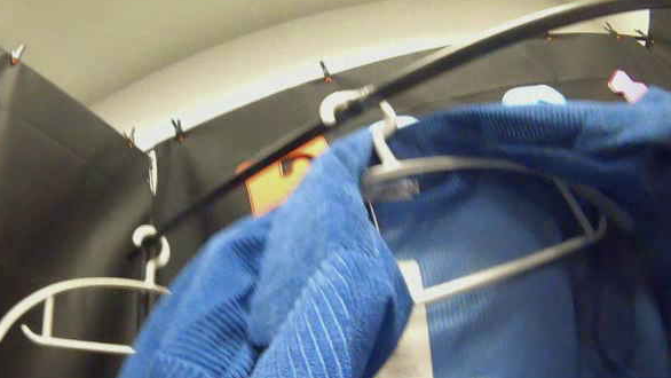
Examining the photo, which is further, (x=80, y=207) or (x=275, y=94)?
(x=275, y=94)

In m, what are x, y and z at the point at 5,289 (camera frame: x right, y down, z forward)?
(-0.588, 0.170, 0.436)

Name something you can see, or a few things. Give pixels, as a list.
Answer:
- blue corduroy jacket [490, 357]

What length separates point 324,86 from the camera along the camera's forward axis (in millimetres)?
1111

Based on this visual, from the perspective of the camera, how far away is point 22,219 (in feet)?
1.80

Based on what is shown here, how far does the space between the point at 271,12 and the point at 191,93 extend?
86.5 centimetres

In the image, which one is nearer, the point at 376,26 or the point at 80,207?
the point at 80,207

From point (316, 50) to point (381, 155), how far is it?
209.6 centimetres

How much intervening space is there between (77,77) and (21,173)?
2.00 meters

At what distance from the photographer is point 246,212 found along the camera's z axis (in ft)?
3.08

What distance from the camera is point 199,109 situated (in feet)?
4.14

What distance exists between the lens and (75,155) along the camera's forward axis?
0.80m

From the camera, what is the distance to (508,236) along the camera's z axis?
22.8cm

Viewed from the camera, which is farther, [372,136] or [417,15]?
[417,15]

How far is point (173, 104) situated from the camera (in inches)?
85.35

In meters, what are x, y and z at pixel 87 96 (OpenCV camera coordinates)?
(-1.741, -0.906, 2.217)

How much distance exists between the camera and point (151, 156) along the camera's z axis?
120.5 centimetres

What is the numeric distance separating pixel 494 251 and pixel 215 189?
0.914 ft
